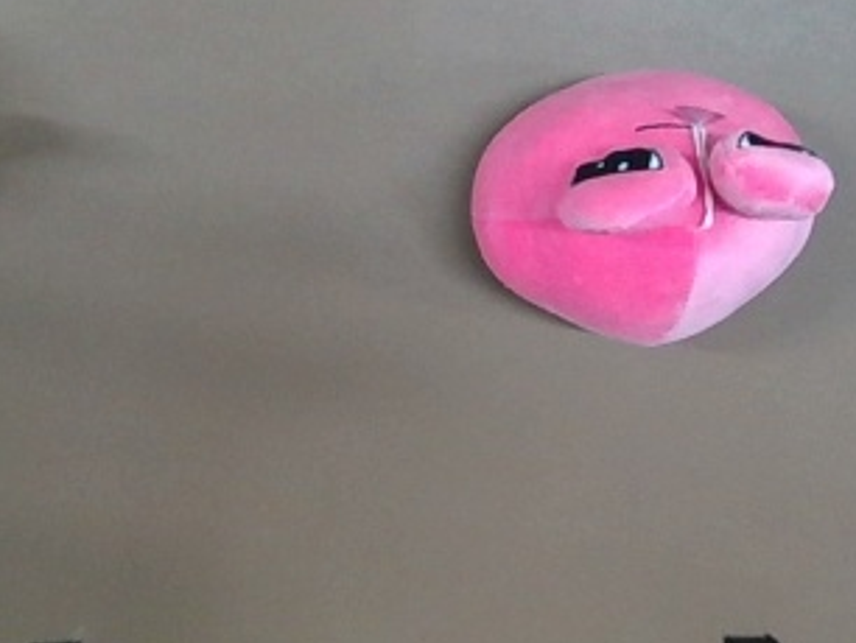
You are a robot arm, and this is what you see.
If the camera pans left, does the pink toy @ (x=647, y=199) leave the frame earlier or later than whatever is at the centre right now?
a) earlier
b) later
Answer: a
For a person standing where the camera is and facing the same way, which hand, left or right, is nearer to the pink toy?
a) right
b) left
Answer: a
